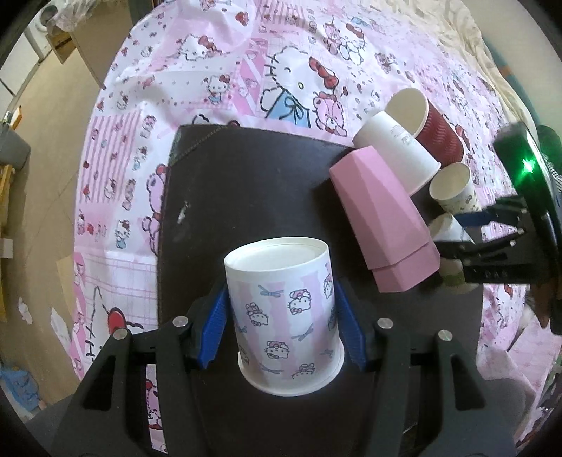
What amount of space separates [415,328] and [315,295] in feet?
0.69

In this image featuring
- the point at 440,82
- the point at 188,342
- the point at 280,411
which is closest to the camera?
the point at 188,342

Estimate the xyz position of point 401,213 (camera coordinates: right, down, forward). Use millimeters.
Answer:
(91, -9, 149)

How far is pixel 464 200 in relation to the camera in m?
0.20

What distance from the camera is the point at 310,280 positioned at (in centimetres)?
8.6

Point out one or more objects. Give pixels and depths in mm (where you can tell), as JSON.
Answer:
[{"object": "green LED", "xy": [525, 165]}, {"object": "faceted pink plastic cup", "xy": [383, 225], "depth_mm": 153}, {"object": "pink kitten-print paper cup", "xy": [284, 316], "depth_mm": 84}]

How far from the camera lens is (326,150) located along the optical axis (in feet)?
0.70

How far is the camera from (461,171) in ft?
0.66

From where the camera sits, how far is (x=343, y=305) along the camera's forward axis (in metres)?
0.09

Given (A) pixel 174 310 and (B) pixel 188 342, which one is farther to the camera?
(A) pixel 174 310

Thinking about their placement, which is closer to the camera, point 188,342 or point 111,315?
point 188,342

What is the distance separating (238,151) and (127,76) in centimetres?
17.9

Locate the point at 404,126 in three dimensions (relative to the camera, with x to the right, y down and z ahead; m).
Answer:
(0.146, -0.118, 0.211)

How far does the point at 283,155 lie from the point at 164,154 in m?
0.11

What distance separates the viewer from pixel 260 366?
0.294 feet

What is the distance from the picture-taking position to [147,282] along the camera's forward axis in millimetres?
151

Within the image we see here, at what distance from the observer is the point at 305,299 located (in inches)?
3.36

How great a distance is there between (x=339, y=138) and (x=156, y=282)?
234mm
